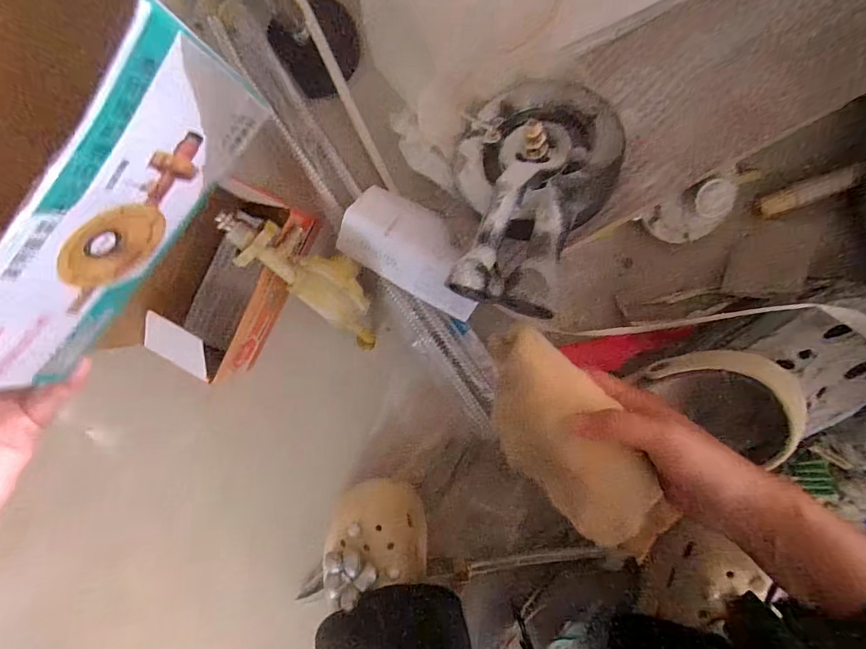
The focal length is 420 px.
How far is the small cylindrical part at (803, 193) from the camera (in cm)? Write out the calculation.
Endpoints: (755, 210), (865, 170)
True size ≈ 10.2 cm
Size in the image = √((865 - 755)² + (210 - 170)²) = 117 px
Distance from the camera = focal length × true size / size in the image = 420 × 10.2 / 117 = 36.6 cm
